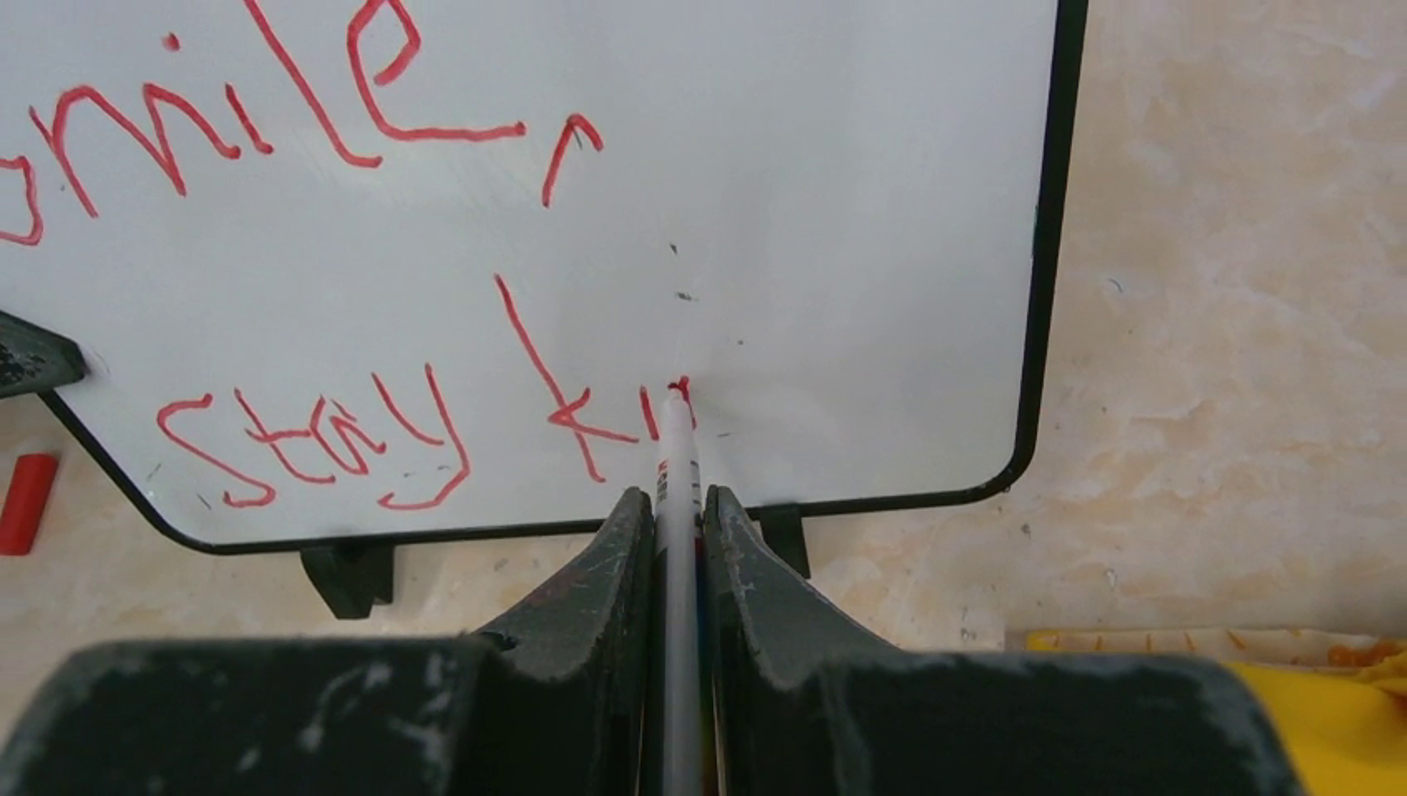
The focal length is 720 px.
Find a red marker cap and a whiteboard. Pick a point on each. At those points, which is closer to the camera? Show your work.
Red marker cap: pixel (37, 465), depth ≈ 30.1 cm
Whiteboard: pixel (397, 224), depth ≈ 18.2 cm
Compare the depths: 18.2 < 30.1
Closer: whiteboard
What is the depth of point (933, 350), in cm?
20.2
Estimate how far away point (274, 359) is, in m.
0.207
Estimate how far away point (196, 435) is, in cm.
22.5
